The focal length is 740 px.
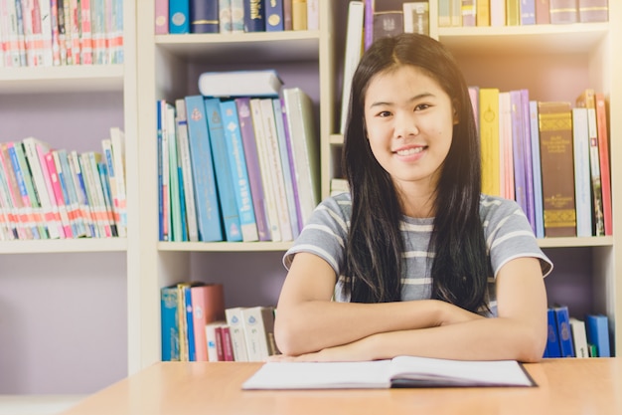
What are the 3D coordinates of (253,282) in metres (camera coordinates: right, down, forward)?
(-0.16, 0.21, 2.12)

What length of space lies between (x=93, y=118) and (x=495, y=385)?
165 centimetres

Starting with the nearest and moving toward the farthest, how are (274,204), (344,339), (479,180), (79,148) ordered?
(344,339), (479,180), (274,204), (79,148)

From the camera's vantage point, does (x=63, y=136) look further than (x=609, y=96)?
Yes

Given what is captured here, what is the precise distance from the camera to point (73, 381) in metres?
2.18

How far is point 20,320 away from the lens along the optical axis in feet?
7.21

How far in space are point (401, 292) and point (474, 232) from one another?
7.4 inches

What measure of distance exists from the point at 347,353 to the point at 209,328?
0.82 m

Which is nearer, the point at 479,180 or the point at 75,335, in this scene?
the point at 479,180

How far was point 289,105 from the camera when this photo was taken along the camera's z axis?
1818mm

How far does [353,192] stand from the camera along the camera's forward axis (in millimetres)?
1556

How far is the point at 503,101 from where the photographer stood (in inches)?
71.2

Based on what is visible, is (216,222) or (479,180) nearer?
(479,180)

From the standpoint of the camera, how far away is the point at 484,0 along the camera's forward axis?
1.81 meters

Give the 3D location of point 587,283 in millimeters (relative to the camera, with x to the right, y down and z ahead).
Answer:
(756, 206, 2014)

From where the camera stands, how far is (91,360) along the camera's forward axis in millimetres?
2178

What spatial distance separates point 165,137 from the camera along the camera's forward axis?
1857 mm

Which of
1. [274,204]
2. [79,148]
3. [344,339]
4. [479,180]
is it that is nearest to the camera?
[344,339]

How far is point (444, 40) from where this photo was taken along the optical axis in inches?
72.8

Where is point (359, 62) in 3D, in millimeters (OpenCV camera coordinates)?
(111, -336, 1706)

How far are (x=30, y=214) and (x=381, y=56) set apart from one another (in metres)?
1.02

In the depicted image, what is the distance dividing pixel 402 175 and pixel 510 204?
0.24 meters

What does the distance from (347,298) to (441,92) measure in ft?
1.50
